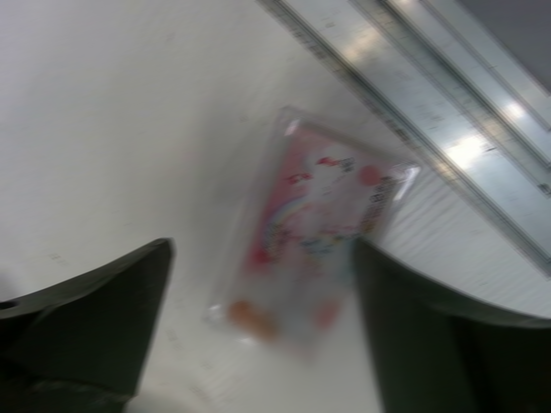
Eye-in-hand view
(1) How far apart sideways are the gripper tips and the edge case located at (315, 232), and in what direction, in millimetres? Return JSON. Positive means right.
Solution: {"right_mm": 24}
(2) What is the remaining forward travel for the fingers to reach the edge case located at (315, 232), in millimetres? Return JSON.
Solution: {"result_mm": 8}
